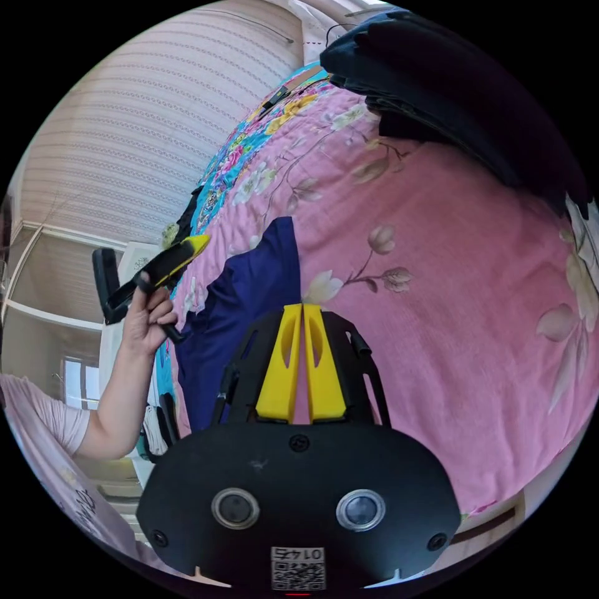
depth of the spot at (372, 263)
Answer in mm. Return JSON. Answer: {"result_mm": 152}
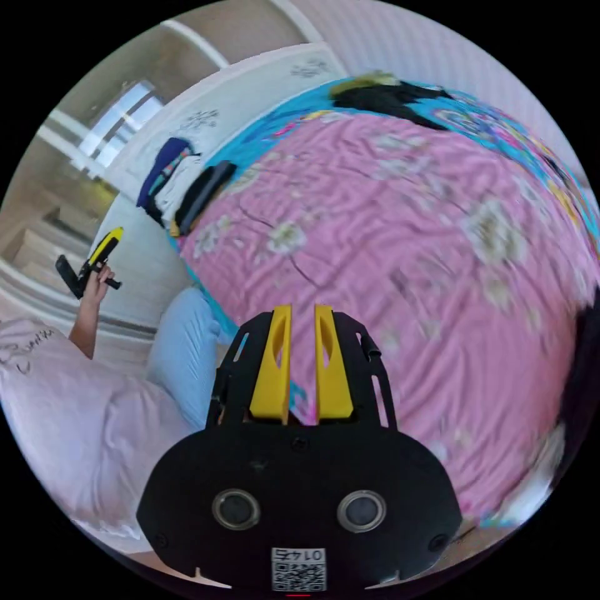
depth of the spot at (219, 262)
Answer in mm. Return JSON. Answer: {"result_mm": 417}
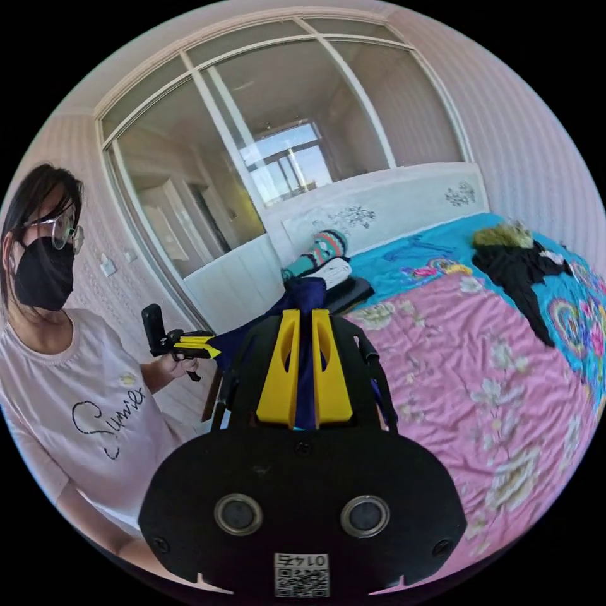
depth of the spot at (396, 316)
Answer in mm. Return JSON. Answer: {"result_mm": 596}
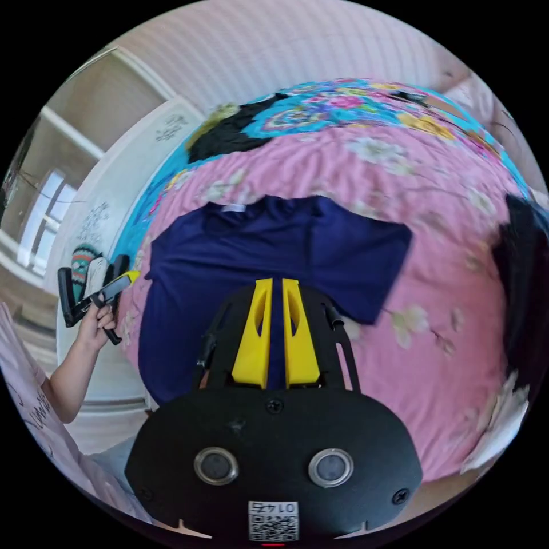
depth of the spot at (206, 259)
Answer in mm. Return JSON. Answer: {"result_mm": 323}
